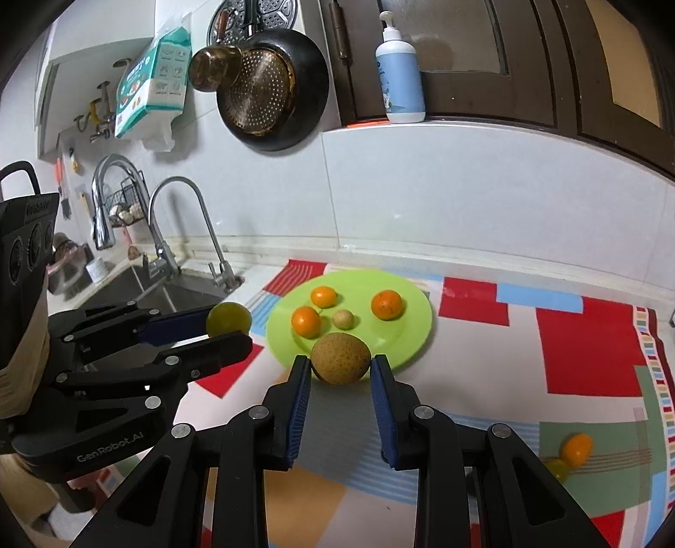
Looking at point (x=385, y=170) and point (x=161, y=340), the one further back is point (x=385, y=170).
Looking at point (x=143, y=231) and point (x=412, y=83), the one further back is point (x=143, y=231).
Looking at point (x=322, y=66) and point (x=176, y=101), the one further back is point (x=176, y=101).
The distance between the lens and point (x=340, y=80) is 361 millimeters.
